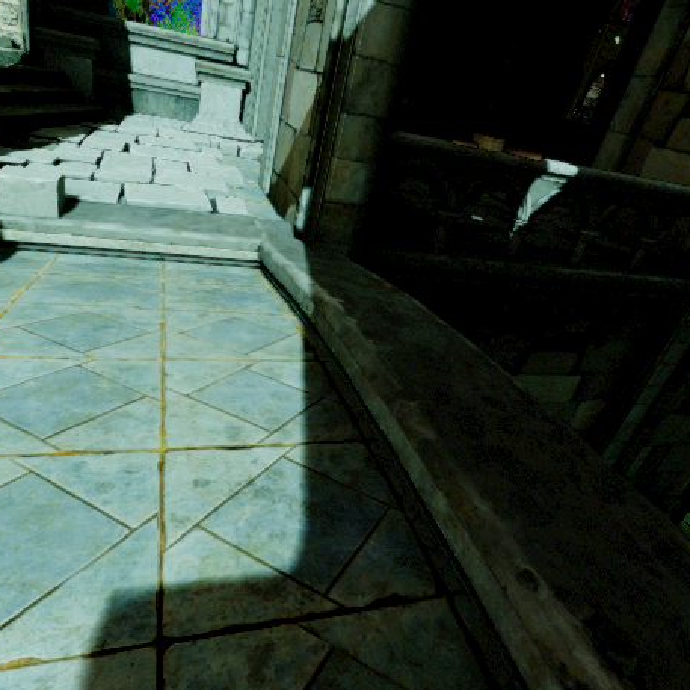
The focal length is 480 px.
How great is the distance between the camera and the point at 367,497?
6.57 ft

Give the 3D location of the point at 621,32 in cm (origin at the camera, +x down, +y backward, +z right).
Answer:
(-1992, -3034, 1743)

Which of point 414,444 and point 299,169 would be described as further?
point 299,169

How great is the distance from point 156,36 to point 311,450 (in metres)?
8.93

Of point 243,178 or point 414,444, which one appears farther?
point 243,178

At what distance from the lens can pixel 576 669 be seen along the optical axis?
1249 millimetres

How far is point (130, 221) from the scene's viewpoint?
14.6 feet

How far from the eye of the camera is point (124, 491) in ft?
5.76

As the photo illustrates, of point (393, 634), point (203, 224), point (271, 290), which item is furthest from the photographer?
point (203, 224)

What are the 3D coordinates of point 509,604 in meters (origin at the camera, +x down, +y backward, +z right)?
(0.71, -1.41, 0.45)

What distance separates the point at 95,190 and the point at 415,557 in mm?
4833

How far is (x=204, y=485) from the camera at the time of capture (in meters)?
1.86

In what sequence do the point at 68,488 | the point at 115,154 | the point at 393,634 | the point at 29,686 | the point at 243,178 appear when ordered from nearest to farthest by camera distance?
1. the point at 29,686
2. the point at 393,634
3. the point at 68,488
4. the point at 115,154
5. the point at 243,178

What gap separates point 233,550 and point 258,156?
26.0ft

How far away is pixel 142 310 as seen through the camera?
3.21 metres

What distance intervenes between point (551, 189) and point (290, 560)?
5482 millimetres

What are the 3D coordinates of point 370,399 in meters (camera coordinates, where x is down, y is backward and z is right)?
(0.24, -2.27, 0.11)

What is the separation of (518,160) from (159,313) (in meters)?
4.14

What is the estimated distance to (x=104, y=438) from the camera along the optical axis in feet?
6.45

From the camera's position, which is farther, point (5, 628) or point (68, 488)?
point (68, 488)

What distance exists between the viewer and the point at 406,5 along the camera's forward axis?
3.96 meters

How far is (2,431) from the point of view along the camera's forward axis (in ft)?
6.16

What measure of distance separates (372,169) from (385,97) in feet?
2.16
